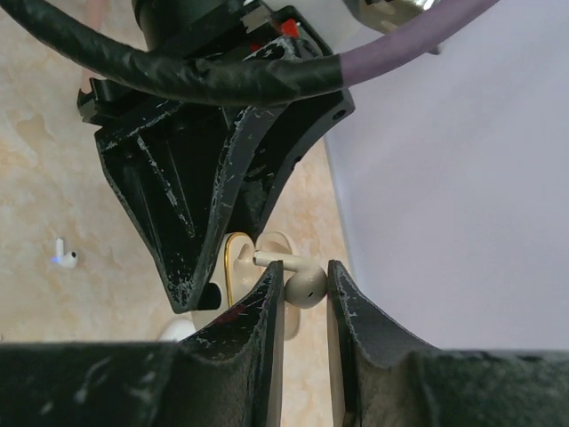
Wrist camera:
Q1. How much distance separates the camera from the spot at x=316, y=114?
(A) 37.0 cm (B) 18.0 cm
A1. B

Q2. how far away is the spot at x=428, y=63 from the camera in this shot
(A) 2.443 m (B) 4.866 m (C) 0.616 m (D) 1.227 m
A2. C

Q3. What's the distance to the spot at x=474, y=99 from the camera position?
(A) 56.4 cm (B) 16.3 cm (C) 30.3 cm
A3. A

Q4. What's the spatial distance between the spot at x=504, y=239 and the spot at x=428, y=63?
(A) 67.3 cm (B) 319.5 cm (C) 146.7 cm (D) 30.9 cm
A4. D

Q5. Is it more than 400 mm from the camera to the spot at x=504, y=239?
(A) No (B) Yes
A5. B

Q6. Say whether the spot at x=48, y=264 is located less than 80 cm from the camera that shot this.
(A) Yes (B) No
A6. A

